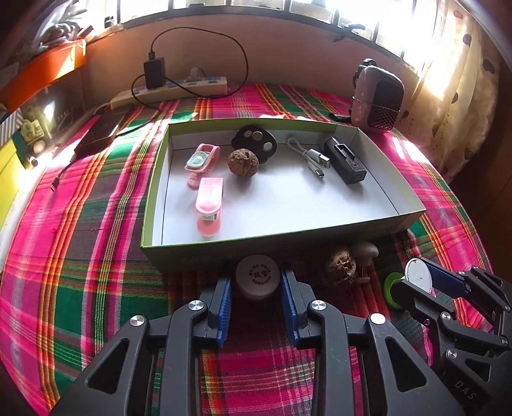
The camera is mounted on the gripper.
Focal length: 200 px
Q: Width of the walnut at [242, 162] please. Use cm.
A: 2.7
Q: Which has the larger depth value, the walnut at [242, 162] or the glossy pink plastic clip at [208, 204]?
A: walnut
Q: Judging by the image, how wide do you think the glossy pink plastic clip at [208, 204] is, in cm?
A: 1.7
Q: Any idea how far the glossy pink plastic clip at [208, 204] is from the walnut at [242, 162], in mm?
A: 56
